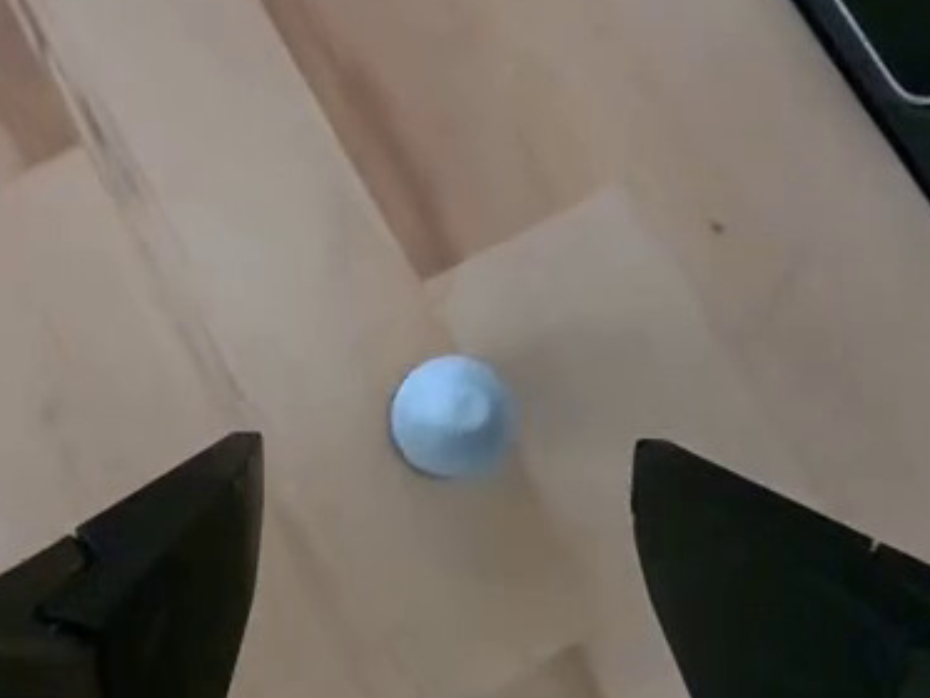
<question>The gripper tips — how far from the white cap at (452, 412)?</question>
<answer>1.2 centimetres</answer>
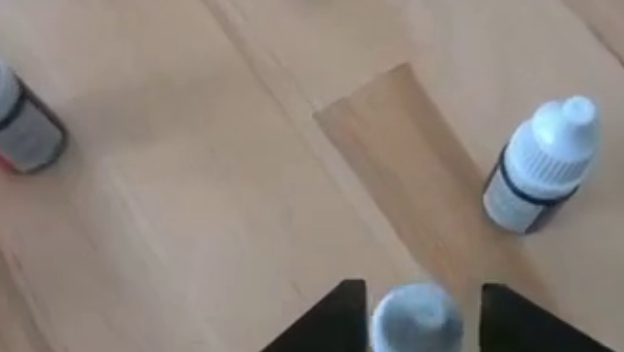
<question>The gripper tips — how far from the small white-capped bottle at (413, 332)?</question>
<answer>0.5 centimetres</answer>
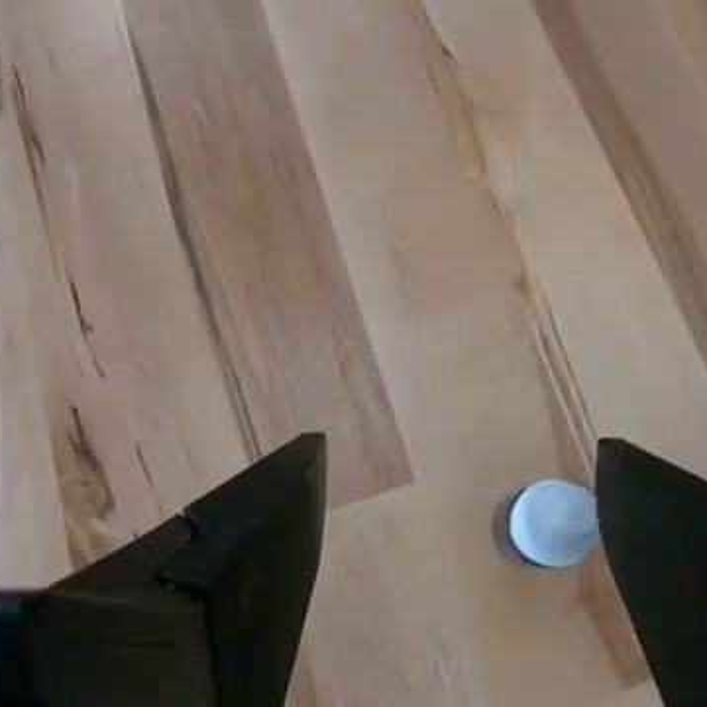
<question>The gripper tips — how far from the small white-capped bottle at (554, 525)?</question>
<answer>2.8 centimetres</answer>
